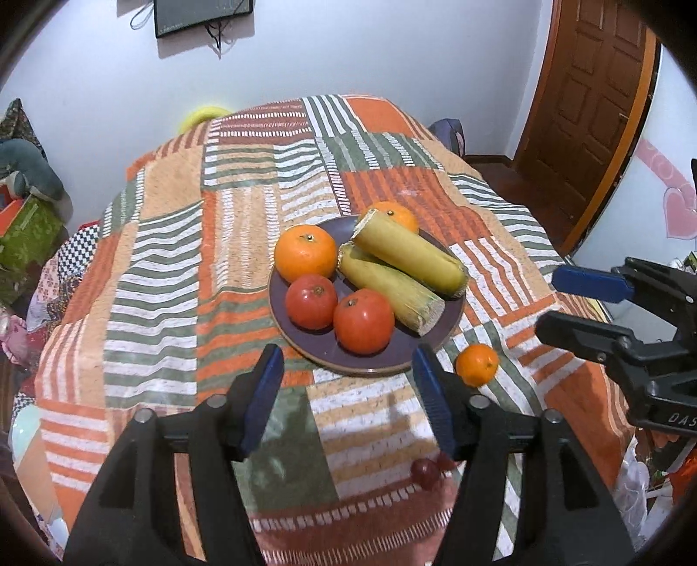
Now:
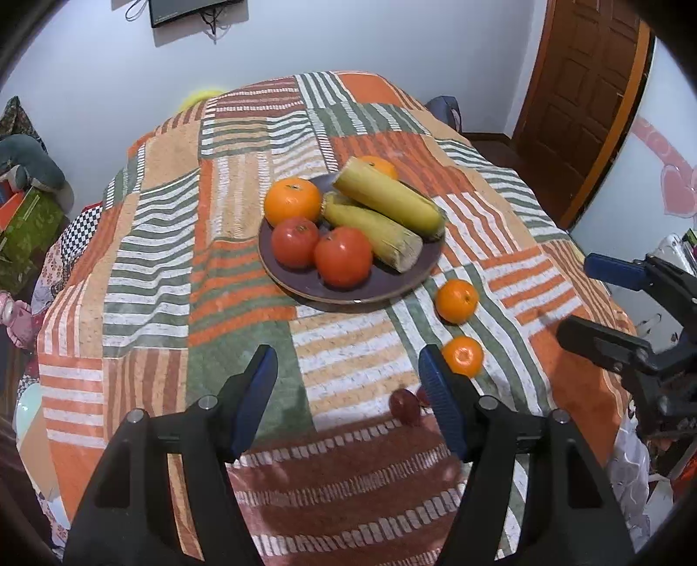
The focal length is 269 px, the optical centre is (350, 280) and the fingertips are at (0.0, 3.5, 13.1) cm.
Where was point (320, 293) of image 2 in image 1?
[339, 359]
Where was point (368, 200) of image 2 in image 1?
[389, 258]
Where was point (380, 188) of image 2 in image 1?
[401, 245]
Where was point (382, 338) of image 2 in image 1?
[402, 404]
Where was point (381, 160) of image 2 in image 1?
[398, 207]
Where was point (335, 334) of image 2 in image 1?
[355, 401]
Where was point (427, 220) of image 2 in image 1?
[449, 280]
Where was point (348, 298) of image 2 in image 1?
[368, 365]
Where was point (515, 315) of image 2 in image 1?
[532, 373]
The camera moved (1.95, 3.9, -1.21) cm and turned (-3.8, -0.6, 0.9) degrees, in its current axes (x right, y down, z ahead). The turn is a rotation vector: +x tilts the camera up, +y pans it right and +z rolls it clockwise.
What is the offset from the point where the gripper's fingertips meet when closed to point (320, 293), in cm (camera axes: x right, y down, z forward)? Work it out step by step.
Same point in image 1: (339, 359)
Lens distortion: small
Corrected for the turn = (339, 359) rotated by (3.8, 0.6, -0.9) degrees = (343, 340)
Shift in y = 340 - 293 = 47 px
Pixels from centre = 340 - 280 = 60 px
Depth = (focal length * move down - pixels from centre * move ahead) / shift = (269 * 3.9 - 60 * (-1.21)) / 47 = (1049.1 - (-72.6)) / 47 = 1121.7 / 47 = 23.9 cm
Right of the camera = (x - centre x) * depth / focal length = (320 - 350) * 23.9 / 269 = -2.7 cm
Down from the camera = (y - centre y) * depth / focal length = (293 - 280) * 23.9 / 269 = 1.2 cm
From the fingertips = (right, down, depth) - fingertips = (-2.7, 1.2, 23.9) - (0.0, 3.5, 13.1) = (-2.7, -2.3, 10.8) cm
Between the fingers? no
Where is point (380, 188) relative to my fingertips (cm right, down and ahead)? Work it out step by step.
Same point in image 1: (401, 245)
Lens distortion: too large to triangulate
Estimated depth ≈ 23.0 cm
Right of the camera ≈ 2.7 cm
Down from the camera ≈ -8.3 cm
From the fingertips = (right, down, depth) - fingertips = (2.7, -8.3, 23.0) - (0.0, 3.5, 13.1) = (2.7, -11.8, 9.9) cm
Between the fingers? no
